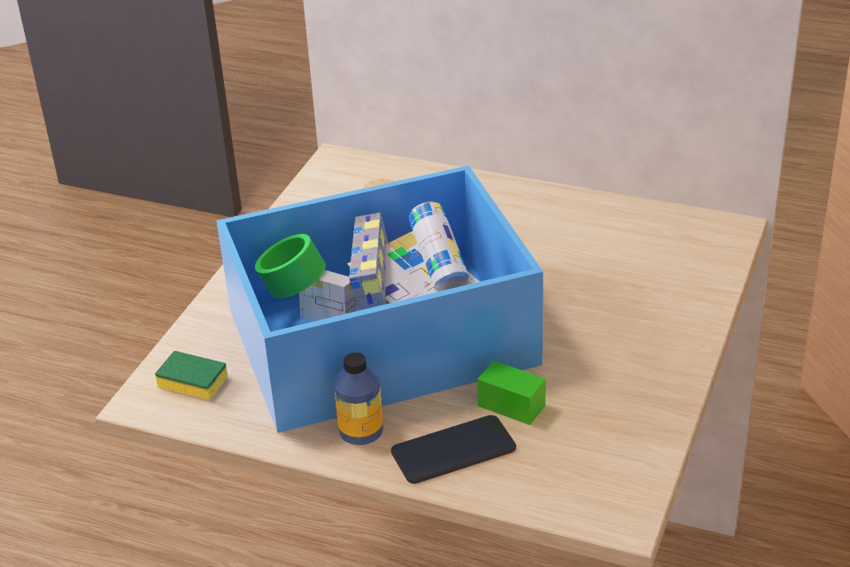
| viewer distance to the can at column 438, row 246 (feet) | 7 |
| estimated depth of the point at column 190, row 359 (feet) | 7 |
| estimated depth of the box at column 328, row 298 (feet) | 7 |
